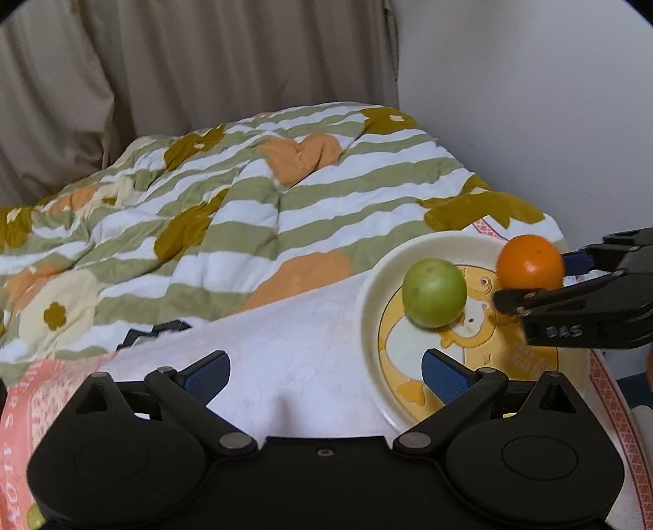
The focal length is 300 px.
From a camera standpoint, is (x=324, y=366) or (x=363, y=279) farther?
(x=363, y=279)

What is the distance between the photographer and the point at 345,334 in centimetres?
24.6

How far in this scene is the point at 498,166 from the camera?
750mm

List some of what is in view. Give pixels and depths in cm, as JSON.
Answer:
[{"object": "white cloth", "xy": [294, 351], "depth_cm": 24.0}]

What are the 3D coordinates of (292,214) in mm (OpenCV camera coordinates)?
(-72, -151, 645)

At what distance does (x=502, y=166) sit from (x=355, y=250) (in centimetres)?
59.9

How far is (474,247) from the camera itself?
261 millimetres

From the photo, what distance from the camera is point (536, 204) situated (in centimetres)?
66.2

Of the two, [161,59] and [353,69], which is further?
[353,69]

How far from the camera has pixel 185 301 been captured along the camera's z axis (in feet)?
1.500

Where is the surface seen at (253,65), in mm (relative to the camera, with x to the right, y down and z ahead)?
(-279, -850, 933)

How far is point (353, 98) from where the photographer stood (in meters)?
1.193

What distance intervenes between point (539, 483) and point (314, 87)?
4.570 feet

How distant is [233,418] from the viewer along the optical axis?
8.19 inches

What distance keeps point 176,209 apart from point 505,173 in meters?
0.905

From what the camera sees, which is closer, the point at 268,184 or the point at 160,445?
the point at 160,445

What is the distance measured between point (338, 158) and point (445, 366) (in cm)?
72.8

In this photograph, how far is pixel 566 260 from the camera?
18.9 cm
